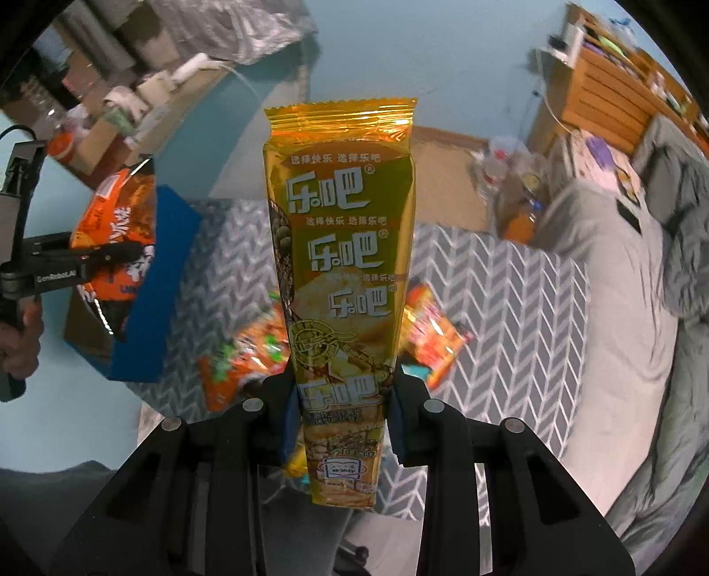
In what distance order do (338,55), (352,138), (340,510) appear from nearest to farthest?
(352,138), (340,510), (338,55)

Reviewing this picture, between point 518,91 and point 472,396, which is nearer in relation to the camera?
point 472,396

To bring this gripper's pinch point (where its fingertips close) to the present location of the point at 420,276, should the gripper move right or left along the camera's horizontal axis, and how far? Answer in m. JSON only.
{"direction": "right", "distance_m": 0.095}

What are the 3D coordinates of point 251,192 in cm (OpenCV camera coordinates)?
(-38.8, -39.4, 105.8)

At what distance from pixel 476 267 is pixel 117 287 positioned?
15.60 inches

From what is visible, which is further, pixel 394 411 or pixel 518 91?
pixel 518 91

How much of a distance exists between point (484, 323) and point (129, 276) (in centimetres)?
38.4

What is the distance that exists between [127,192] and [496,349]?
0.411 metres

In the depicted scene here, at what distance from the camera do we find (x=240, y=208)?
0.422 metres

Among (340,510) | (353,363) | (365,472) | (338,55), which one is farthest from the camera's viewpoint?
(338,55)

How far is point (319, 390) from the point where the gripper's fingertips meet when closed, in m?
0.039

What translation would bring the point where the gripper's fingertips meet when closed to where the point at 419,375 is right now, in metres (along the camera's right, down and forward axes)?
(0.079, 0.058, 0.140)

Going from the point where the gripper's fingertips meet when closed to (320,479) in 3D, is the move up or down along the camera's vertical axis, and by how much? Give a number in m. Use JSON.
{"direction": "down", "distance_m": 0.063}

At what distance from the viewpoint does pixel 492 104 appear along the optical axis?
913mm

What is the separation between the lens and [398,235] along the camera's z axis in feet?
0.240

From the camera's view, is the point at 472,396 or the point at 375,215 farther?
the point at 472,396

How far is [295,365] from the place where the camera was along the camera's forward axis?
0.089m

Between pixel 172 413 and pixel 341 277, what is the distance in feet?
1.392

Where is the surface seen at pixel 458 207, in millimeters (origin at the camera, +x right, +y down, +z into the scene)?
(516, -352, 1111)

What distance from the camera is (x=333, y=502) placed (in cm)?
12.0

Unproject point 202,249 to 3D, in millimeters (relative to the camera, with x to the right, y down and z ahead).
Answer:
(-237, -61, 413)

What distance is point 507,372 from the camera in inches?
10.93

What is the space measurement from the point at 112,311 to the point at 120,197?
0.312 feet

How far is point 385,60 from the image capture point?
0.878 m

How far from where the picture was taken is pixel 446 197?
113.7 centimetres

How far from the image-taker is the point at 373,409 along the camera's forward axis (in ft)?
0.314

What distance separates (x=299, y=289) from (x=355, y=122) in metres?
0.052
